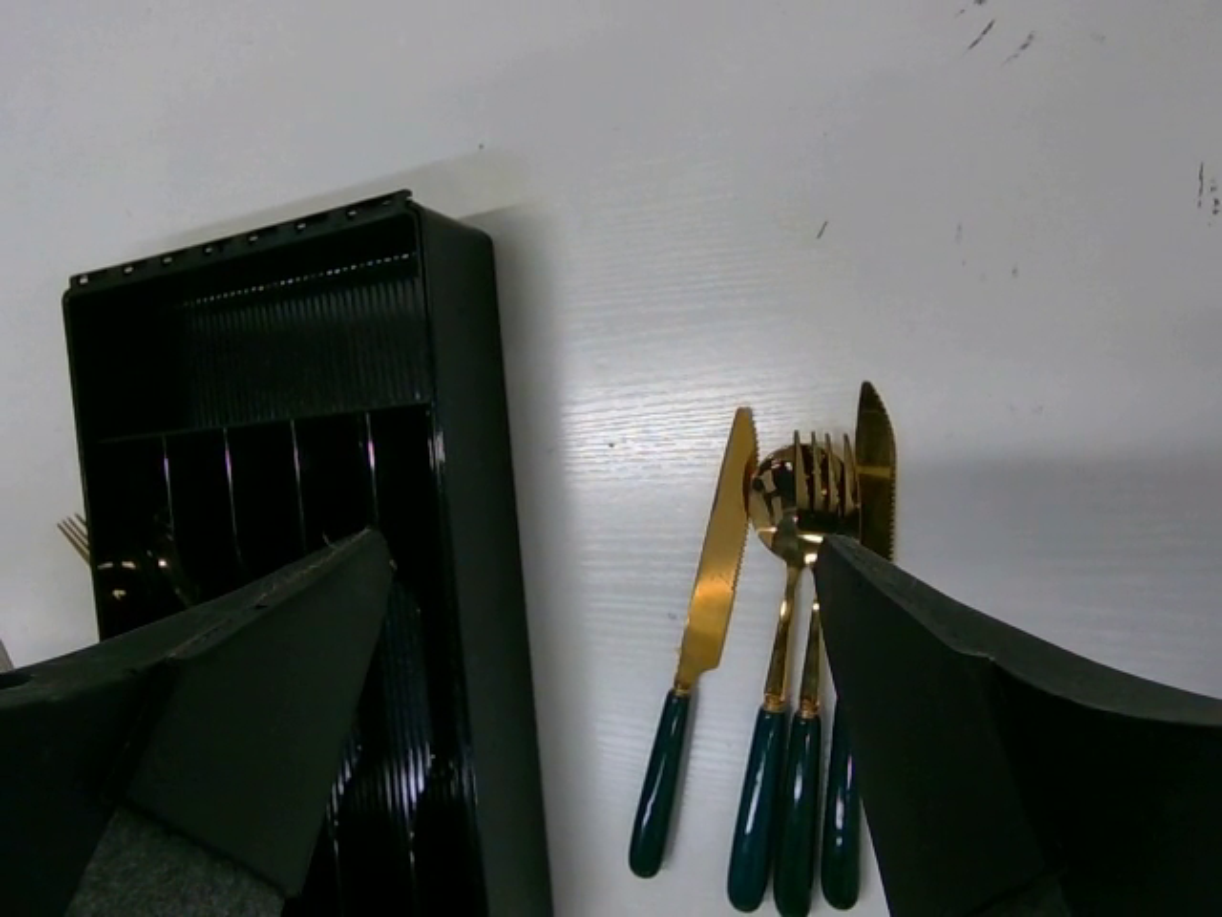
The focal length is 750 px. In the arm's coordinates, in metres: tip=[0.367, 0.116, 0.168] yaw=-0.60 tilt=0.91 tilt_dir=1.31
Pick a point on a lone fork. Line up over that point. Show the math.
Lone fork: at (825, 469)
Going straight down, the gripper lands at: (763, 495)
Error right in the picture: about 0.021 m
Error up in the picture: about 0.010 m
Picture right, in the arm's axes = (cos(yaw), sin(yaw)) = (cos(-0.60), sin(-0.60)) = (0.825, -0.565)
Picture up, in the arm's axes = (-sin(yaw), cos(yaw)) = (0.565, 0.825)
Move = error right * picture right + error up * picture up = 0.021 * (0.825, -0.565) + 0.010 * (0.565, 0.825) = (0.023, -0.004) m
New position = tip + move = (0.367, 0.116) + (0.023, -0.004) = (0.390, 0.112) m
Distance to move = sqrt(0.023^2 + (-0.004)^2) = 0.023 m
Lined up already (within 0.02 m)? 0.023 >= 0.02, so no
